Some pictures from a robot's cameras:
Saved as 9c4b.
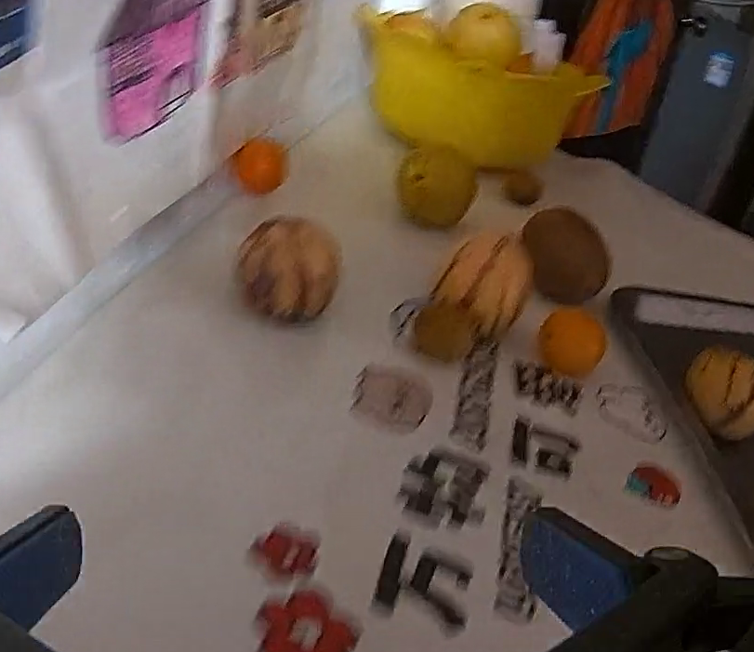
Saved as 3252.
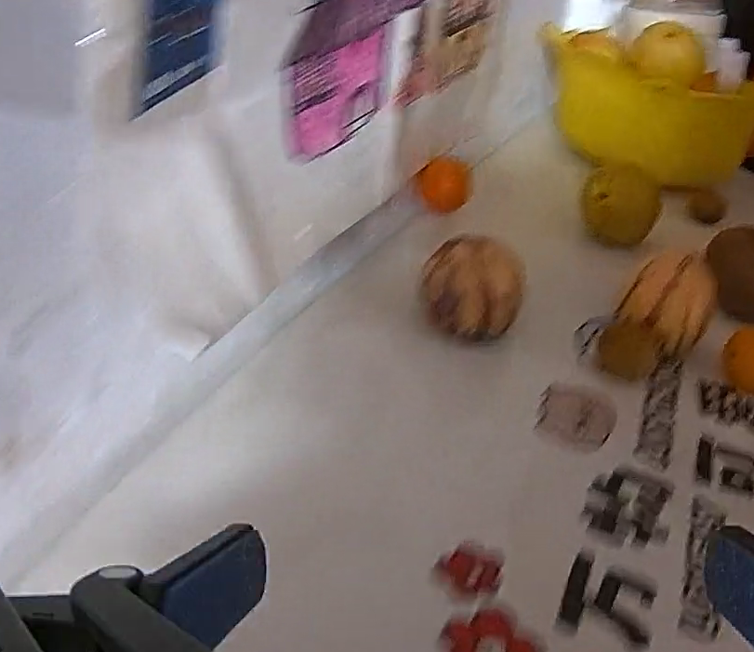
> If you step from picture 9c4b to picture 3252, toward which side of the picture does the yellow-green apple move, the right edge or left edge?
right edge
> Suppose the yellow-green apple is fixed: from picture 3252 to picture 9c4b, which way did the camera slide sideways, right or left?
right
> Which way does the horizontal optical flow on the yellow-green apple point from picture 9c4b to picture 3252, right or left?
right
